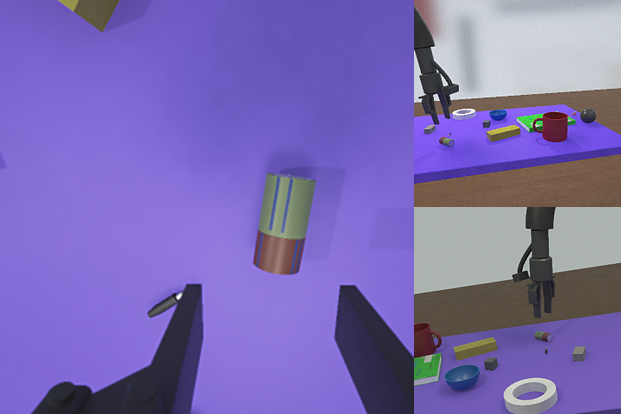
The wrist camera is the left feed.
Query: Could you estimate how far the plug is from the fingertips of the gripper (cm)?
Result: Estimated at 10.6 centimetres.
Query: Could you estimate how far the battery is from the fingertips of the gripper (cm)?
Result: Estimated at 6.1 centimetres.
